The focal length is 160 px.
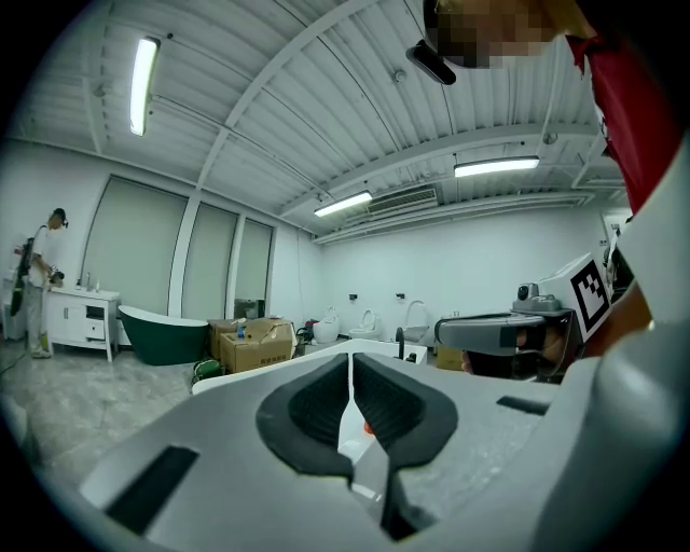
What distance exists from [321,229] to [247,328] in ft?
10.879

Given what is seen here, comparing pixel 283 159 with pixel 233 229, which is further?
pixel 233 229

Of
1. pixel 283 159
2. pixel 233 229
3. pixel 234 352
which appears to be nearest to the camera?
pixel 234 352

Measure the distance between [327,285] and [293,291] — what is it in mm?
1013

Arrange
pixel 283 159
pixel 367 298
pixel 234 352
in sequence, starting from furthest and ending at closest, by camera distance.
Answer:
pixel 367 298 → pixel 283 159 → pixel 234 352

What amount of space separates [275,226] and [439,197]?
146.32 inches

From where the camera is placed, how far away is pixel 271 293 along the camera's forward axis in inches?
134.43

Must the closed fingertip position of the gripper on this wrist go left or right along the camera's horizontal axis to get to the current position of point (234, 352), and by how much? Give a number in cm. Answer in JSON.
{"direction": "left", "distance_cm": 121.3}

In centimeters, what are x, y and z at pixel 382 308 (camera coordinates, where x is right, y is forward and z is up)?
(79.7, 364.2, -78.7)

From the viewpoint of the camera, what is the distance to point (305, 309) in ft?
13.691

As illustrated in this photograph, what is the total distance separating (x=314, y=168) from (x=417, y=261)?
270.8cm

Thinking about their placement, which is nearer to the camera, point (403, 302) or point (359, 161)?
point (359, 161)

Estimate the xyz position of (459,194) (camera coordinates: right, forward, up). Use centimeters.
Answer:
(221.8, 265.5, 158.4)

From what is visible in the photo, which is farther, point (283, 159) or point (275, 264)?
point (275, 264)

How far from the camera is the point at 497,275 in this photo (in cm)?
245.6

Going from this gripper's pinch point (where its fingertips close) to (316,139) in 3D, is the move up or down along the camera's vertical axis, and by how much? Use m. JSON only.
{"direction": "up", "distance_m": 1.837}

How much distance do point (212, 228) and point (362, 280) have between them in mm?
3463

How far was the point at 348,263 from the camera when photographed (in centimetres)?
429.5

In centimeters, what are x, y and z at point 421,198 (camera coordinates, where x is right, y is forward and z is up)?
(137.3, 273.3, 141.6)

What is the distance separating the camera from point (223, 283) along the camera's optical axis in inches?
107.14

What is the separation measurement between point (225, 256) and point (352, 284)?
9.636 feet

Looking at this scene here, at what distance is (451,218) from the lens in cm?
294.3

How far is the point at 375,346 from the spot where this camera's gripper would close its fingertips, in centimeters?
157.8

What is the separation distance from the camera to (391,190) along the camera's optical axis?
2.695m

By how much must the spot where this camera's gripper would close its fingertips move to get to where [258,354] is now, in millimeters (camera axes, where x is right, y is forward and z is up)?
(-1037, 1527, -867)

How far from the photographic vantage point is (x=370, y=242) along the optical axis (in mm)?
4052

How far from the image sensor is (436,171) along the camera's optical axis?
221.3 cm
